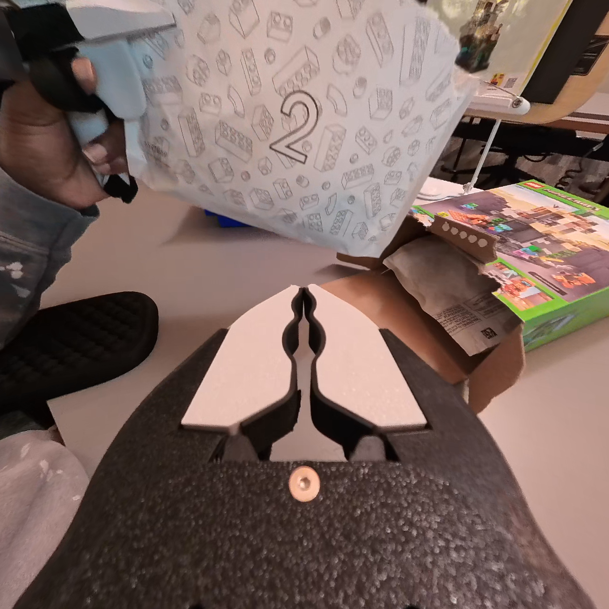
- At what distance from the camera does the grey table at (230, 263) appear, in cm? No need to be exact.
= 40
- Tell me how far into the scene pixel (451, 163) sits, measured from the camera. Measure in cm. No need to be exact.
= 257
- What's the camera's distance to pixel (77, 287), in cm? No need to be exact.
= 37
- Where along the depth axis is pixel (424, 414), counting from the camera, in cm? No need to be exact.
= 7
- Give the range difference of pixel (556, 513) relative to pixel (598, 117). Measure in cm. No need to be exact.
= -91
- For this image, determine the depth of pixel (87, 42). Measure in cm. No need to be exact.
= 16
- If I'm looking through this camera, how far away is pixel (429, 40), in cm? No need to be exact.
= 15
